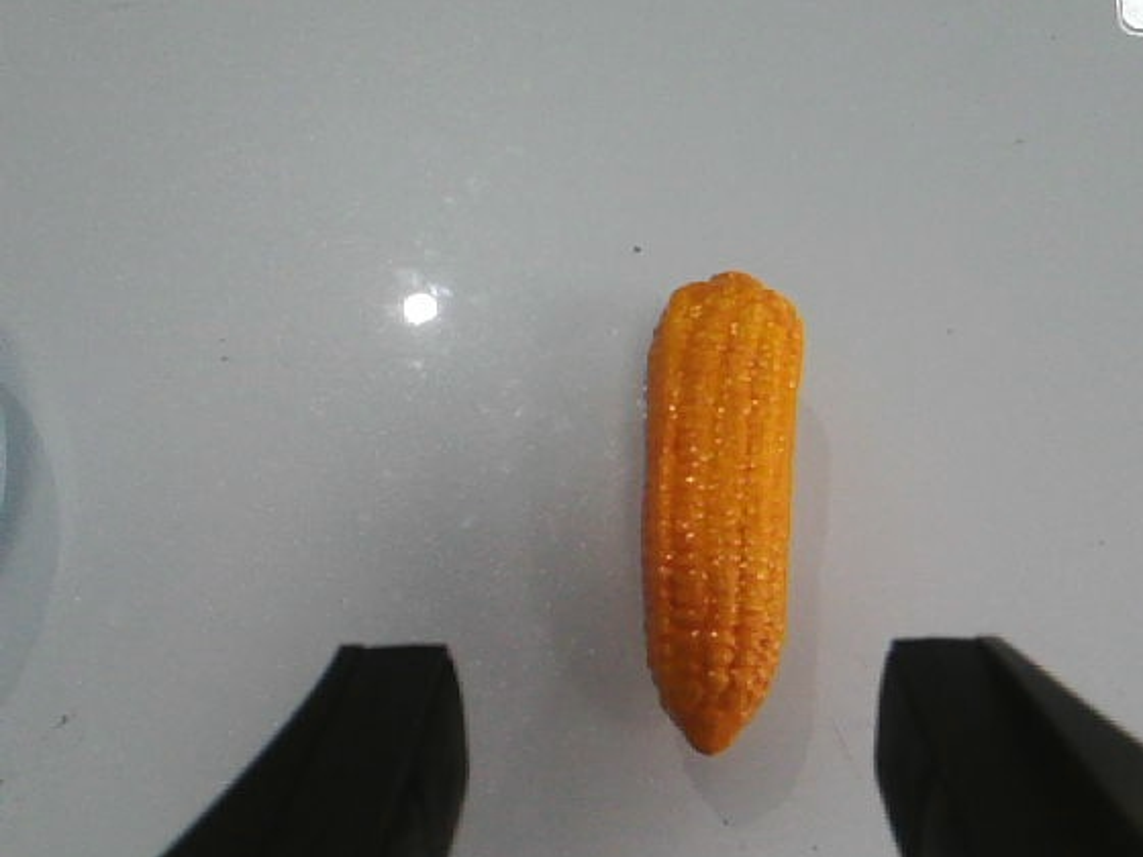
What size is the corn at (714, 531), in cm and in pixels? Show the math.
True size ≈ 13.4 cm
Opposite edges: (701, 751), (730, 274)
Apparent size = √((730 - 701)² + (751 - 274)²) = 478 px
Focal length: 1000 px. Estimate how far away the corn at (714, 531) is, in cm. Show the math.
Depth = focal length · true size / apparent size = 1000 · 13.4 / 478 = 28.0 cm
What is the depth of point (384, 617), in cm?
29.7
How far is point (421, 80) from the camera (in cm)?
37.4
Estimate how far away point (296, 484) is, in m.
0.313
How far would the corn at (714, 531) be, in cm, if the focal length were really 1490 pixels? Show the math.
Depth = focal length · true size / apparent size = 1490 · 13.4 / 478 = 41.8 cm
